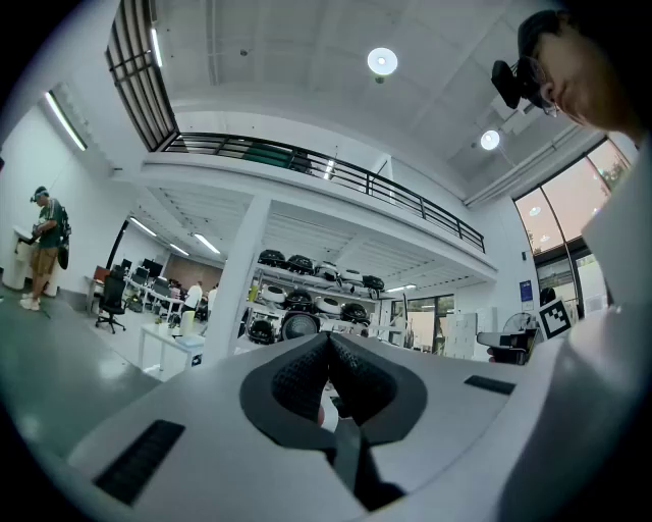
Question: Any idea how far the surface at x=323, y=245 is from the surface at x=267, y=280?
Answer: 1.57 m

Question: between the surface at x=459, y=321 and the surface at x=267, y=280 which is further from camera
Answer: The surface at x=459, y=321

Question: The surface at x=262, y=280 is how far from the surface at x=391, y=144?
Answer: 4.00 m

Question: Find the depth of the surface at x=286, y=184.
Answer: 1.83 m

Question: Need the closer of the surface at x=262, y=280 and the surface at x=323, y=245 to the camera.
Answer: The surface at x=262, y=280

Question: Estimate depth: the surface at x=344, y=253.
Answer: 3.18 m

